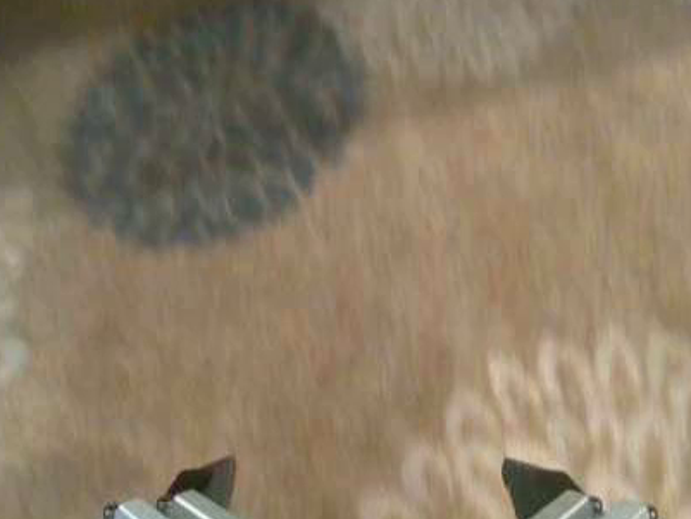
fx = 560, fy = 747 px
**Which is at less depth: the point at x=431, y=445 or the point at x=455, y=6? Reply in plain English.**
When the point at x=431, y=445 and the point at x=455, y=6 are compared by distance to the camera, the closer is the point at x=431, y=445.

**camera to the point at x=64, y=419 distance pls
I need it in meters. Reply in plain English.**
Relative to the camera, the point at x=64, y=419 sits at a depth of 0.440 meters.

**How far off is the point at x=431, y=445 from the point at x=445, y=162? I need it in meters. Reply in plain English.**
As the crow flies, the point at x=445, y=162 to the point at x=431, y=445 is 0.229 meters.

**How far away does the point at x=445, y=162 sit from the point where this was shot? I need it in meters. Reply in plain English.**
The point at x=445, y=162 appears at a camera distance of 0.545 meters.

**Find which of the point at x=566, y=421 and the point at x=512, y=75 lies farther from the camera. Reply in plain English.**
Looking at the point at x=566, y=421 and the point at x=512, y=75, the one further back is the point at x=512, y=75.

**Estimate the camera's range to the point at x=54, y=100. I need it in meters. Reply in plain English.**
From the look of it, the point at x=54, y=100 is 0.669 meters from the camera.

**In three-dimensional space, how far apart are the point at x=512, y=75 and the point at x=64, y=419? I need it in meters. Reply in plain English.**
Measured in 3D, the distance from the point at x=512, y=75 to the point at x=64, y=419 is 0.502 meters.

**What is the true 3D distance from the point at x=54, y=100 to the point at x=566, y=421? I need it in meters. Reply in plain English.**
The distance from the point at x=54, y=100 to the point at x=566, y=421 is 0.622 meters.

